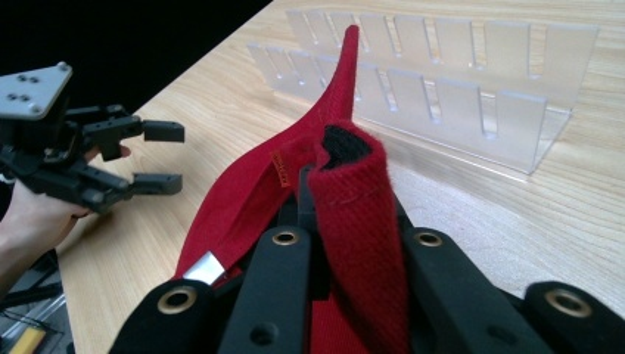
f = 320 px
### At what distance from the camera does the cap @ [354, 214] appear?
[A] 0.6 in
[B] 1.3 in
[C] 2.7 in
[C] 2.7 in

### What distance separates point [198, 154] from the camera?
[A] 14.9 in
[B] 31.8 in
[A] 14.9 in

### Compared with point [325, 220], is point [33, 235] farther from the camera?
[A] No
[B] Yes
[B] Yes

### the depth at point [307, 105]?
[A] 3.6 in
[B] 14.1 in
[C] 5.6 in
[D] 8.9 in
[B] 14.1 in

### Is the camera closer to point [236, 148] than to point [373, 313]?
[A] No
[B] Yes
[A] No

### Point [176, 331] is how far from the camera?
[A] 2.1 in
[B] 6.0 in
[C] 3.5 in
[A] 2.1 in

